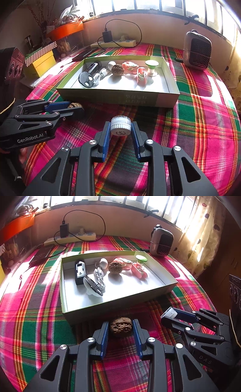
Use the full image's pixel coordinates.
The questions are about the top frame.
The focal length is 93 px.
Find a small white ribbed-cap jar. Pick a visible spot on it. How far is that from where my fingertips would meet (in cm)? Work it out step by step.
Where the fingertips would meet: pixel (120, 126), depth ≈ 12.9 cm
Small white ribbed-cap jar: pixel (120, 126), depth ≈ 10.8 cm
Ahead = object depth − fingertip depth = 10.8 − 12.9 = -2.1 cm
Right of the fingertips ≈ 0.0 cm
Down from the fingertips ≈ -0.6 cm
Straight-line distance = √(ahead² + right² + down²) = √((-2.1)² + 0.0² + (-0.6)²) = 2.2 cm
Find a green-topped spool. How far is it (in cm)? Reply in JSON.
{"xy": [151, 67], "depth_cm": 20.7}
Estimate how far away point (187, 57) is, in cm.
22.4
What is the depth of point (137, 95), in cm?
14.3
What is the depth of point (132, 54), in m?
0.33
